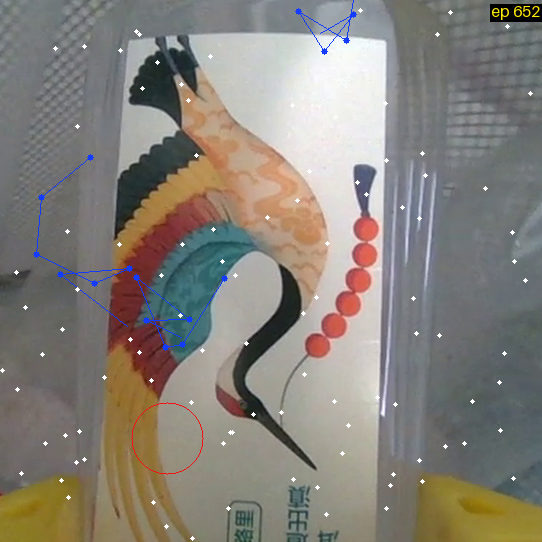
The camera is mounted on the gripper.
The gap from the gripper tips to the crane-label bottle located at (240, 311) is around 4 cm.
